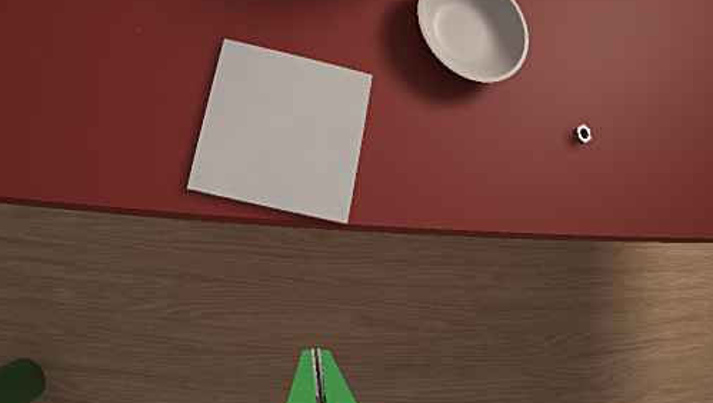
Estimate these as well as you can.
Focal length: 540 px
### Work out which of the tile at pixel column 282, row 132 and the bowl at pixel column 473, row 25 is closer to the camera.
The tile.

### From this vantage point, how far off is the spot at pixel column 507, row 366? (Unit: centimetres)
116.9 centimetres.

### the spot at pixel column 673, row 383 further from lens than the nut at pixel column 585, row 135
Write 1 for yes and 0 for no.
1

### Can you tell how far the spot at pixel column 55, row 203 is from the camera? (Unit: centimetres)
30.0 centimetres.

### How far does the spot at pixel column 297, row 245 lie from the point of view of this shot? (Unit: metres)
1.075 metres.

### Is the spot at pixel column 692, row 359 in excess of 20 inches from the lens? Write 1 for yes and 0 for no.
1

